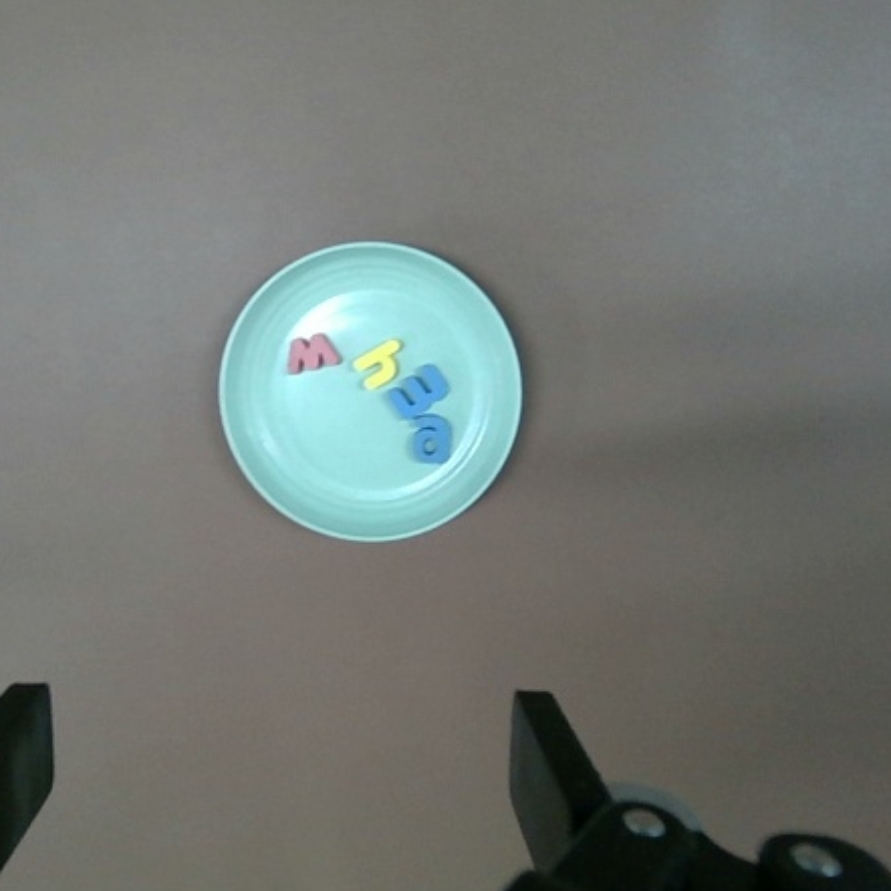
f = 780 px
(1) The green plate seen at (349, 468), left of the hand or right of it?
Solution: right
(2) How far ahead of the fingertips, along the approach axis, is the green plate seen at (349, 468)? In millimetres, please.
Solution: around 386 mm
